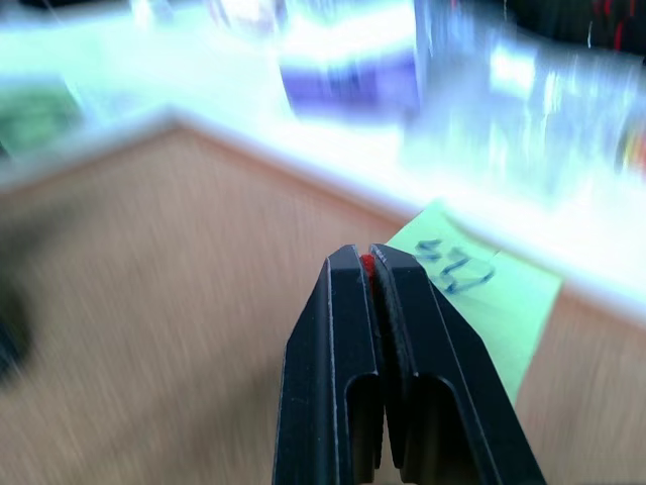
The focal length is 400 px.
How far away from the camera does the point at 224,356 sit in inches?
6.90

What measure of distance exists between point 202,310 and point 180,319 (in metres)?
0.011

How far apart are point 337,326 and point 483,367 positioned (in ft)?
0.077

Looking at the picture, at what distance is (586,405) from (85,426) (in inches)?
7.66

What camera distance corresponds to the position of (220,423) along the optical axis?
15.2 cm

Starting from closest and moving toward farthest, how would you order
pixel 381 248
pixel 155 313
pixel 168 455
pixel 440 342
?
pixel 440 342 → pixel 381 248 → pixel 168 455 → pixel 155 313

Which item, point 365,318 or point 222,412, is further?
point 222,412

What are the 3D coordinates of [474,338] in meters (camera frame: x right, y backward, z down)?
(0.026, -0.066, 0.016)

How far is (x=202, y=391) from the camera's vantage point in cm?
16.2

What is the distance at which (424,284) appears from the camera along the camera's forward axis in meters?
0.074

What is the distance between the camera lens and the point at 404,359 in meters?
0.063

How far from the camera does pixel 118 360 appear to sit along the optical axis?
0.172 m

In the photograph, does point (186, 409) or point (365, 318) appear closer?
point (365, 318)

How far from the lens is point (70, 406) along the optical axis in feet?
0.509

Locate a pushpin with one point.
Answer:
(368,263)

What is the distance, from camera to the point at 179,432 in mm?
149

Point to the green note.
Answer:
(485, 293)

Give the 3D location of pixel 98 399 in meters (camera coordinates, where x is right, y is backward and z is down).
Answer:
(-0.088, -0.158, 0.063)

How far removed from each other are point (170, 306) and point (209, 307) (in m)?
0.019
